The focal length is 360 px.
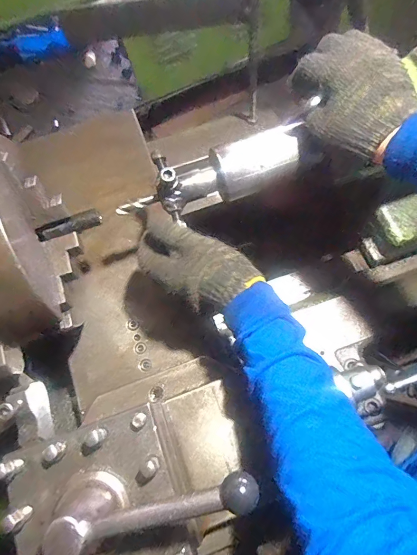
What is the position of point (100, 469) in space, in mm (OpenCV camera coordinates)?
(-93, 167, 312)

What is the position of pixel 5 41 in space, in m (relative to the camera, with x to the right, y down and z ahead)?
(-0.763, -0.890, 1.355)

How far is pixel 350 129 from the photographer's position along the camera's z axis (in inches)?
14.19

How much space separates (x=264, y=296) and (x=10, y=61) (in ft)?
5.177

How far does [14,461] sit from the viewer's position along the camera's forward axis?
0.315 metres

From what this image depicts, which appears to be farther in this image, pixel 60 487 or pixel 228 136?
pixel 228 136

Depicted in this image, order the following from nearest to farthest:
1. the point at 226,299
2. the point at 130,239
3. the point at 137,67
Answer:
1. the point at 226,299
2. the point at 130,239
3. the point at 137,67

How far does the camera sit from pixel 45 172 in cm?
57.5

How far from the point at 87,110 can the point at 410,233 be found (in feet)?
4.363

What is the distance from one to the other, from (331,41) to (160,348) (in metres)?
0.418

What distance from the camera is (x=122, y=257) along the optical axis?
0.557 meters

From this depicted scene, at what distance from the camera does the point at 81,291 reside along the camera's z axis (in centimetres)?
52.7

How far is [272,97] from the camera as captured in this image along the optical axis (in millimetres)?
1619

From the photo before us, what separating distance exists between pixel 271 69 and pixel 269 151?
1.304m

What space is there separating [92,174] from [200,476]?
1.583 feet

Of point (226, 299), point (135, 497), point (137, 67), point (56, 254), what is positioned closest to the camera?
point (135, 497)

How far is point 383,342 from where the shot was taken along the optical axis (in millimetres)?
1338

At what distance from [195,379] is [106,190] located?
1.116 ft

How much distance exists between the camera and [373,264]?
643 millimetres

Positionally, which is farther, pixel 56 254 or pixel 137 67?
pixel 137 67

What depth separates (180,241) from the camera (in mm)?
382

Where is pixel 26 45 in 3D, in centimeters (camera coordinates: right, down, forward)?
(-70.3, -89.7, 139.1)

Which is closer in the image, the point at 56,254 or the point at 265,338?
the point at 265,338
